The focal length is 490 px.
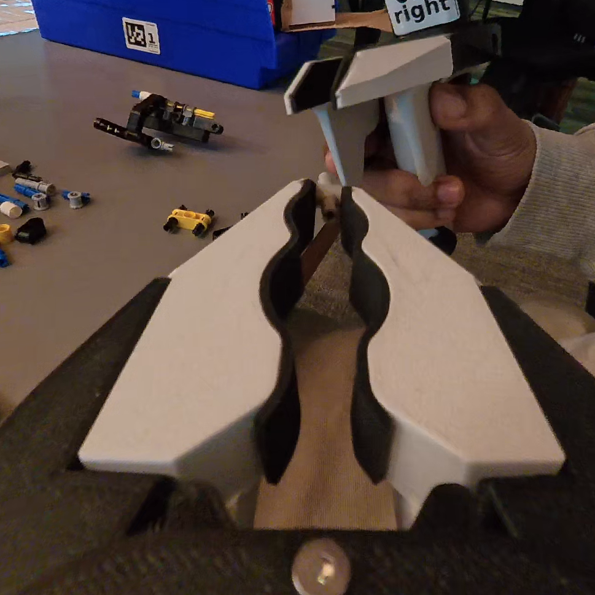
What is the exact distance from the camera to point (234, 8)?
426 millimetres

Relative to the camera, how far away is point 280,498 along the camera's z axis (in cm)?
17.8

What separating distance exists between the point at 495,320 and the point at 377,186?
16.5 cm

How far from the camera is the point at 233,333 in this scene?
8.6cm

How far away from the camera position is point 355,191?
0.122 metres

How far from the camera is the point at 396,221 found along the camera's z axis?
0.363ft

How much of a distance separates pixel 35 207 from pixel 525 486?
0.972 ft

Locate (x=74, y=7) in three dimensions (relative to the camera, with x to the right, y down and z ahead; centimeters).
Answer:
(-22.7, -30.3, 49.1)

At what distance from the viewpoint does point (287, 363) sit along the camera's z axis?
3.17 inches

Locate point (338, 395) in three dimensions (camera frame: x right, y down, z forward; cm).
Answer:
(1.9, 3.8, 21.0)

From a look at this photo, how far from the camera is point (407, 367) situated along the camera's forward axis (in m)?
0.078

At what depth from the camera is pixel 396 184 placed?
0.233 m

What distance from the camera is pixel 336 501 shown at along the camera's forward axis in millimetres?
179

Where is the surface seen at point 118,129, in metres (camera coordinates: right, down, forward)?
(-0.118, -0.115, 0.328)

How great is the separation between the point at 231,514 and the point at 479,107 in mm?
208
